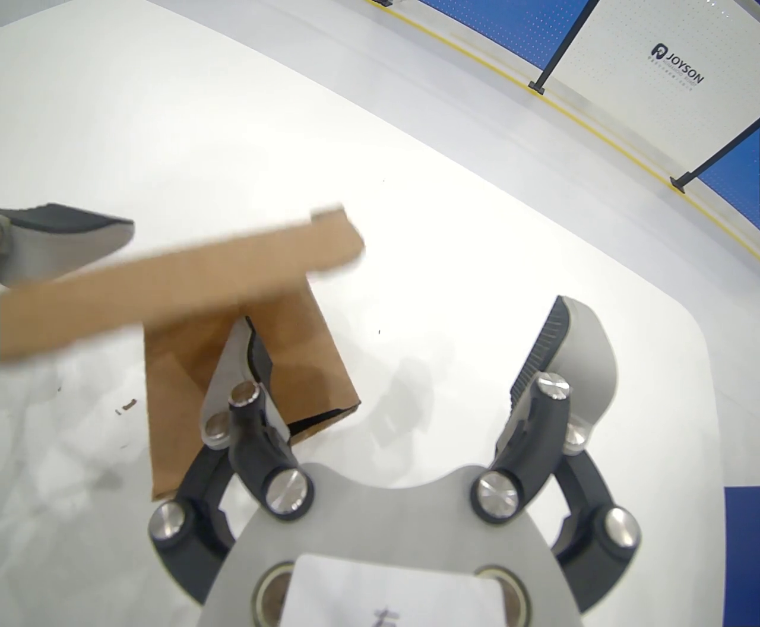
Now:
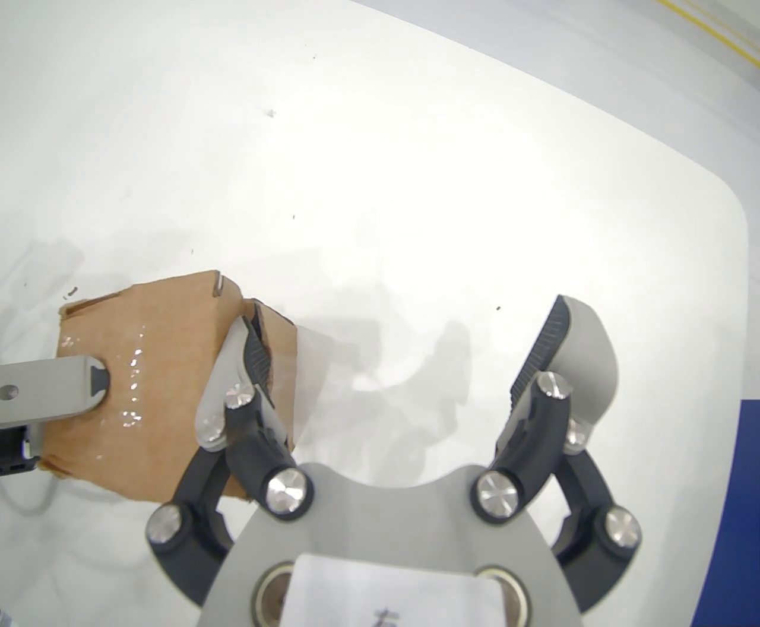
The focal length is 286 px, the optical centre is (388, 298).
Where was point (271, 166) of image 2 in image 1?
[354, 280]
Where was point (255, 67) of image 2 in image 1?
[331, 181]
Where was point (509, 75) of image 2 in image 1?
[531, 218]
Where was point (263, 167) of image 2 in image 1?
[347, 280]
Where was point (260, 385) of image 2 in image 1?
on the gripper
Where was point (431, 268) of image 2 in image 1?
[500, 388]
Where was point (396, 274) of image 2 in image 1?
[473, 395]
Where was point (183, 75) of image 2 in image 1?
[261, 174]
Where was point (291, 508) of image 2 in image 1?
on the gripper
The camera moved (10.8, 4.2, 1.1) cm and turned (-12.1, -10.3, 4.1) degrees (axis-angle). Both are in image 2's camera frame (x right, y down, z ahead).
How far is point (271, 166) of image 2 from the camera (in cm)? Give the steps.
Match in image 1: (354, 280)
Lens distortion: small
With the camera's turn undone = (354, 280) rotated by (12.1, 10.3, -4.1) degrees = (402, 218)
Shift in x = 402 - 271 = 131 px
Pixels from centre = 402 - 388 = 14 px
Depth = (focal length * move right - pixels from centre * move ahead) / shift = (286 * 10.8 - 14 * 1.1) / 131 = (3088.8 - 15.4) / 131 = 3073.4 / 131 = 23.5 cm
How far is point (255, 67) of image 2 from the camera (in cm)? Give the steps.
Match in image 1: (331, 181)
Lens distortion: too large to triangulate
Depth by eye ≈ 25.4 cm
